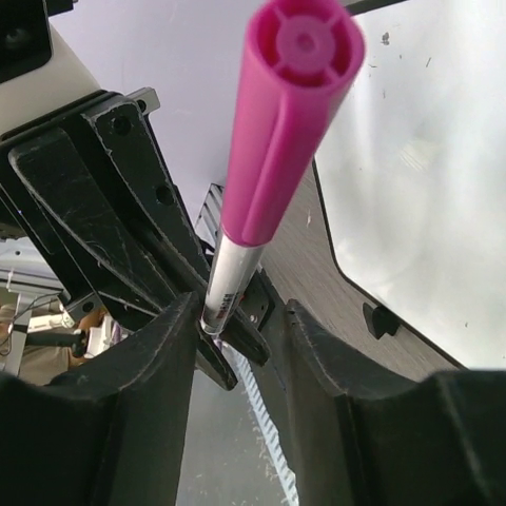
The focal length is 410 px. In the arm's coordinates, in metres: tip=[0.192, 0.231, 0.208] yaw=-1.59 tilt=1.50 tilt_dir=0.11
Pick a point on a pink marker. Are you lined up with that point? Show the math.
Pink marker: at (304, 44)
Spot straight below the gripper: (500, 361)
Gap right in the picture ≈ 0.099 m (as if seen from straight overhead; perspective puts the point's pixel left of the landing spot)
Gap up in the picture ≈ -0.014 m (as if seen from straight overhead; perspective puts the point's pixel above the landing spot)
Picture right, in the arm's axes = (cos(yaw), sin(yaw)) = (cos(-1.59), sin(-1.59)) = (-0.019, -1.000)
Picture up, in the arm's axes = (-sin(yaw), cos(yaw)) = (1.000, -0.019)
Move = gap right × picture right + gap up × picture up = 0.099 × (-0.019, -1.000) + (-0.014) × (1.000, -0.019) = (-0.016, -0.099) m
Goal = tip + move = (0.192, 0.231) + (-0.016, -0.099) = (0.176, 0.132) m
Length of the move = √((-0.016)² + (-0.099)²) = 0.100 m
Lined up (within 0.02 m)? 0.100 ≥ 0.02, so no
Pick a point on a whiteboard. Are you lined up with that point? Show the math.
Whiteboard: at (449, 158)
Spot straight below the gripper: (500, 361)
Gap right in the picture ≈ 0.045 m (as if seen from straight overhead; perspective puts the point's pixel left of the landing spot)
Gap up in the picture ≈ 0.073 m
Picture right, in the arm's axes = (cos(yaw), sin(yaw)) = (cos(-1.59), sin(-1.59)) = (-0.019, -1.000)
Picture up, in the arm's axes = (-sin(yaw), cos(yaw)) = (1.000, -0.019)
Move = gap right × picture right + gap up × picture up = 0.045 × (-0.019, -1.000) + 0.073 × (1.000, -0.019) = (0.072, -0.046) m
Goal = tip + move = (0.192, 0.231) + (0.072, -0.046) = (0.264, 0.185) m
Length of the move = √(0.072² + (-0.046)²) = 0.085 m
Lined up (within 0.02 m)? 0.085 ≥ 0.02, so no
